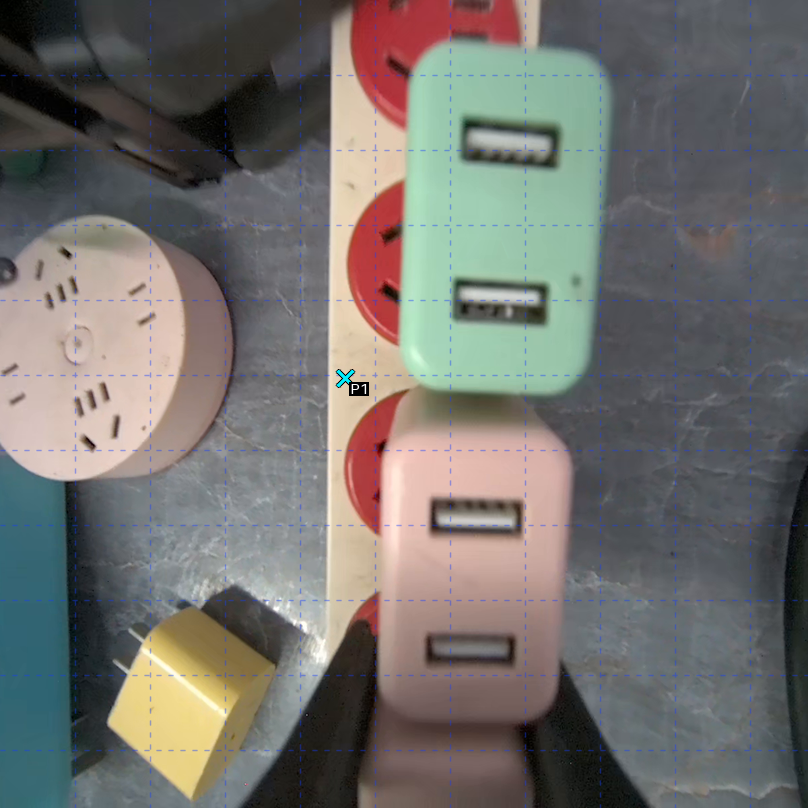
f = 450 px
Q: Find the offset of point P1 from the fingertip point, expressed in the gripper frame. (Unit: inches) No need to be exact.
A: Left: 1 inch, up: 2 inches, forward: 1 inch.
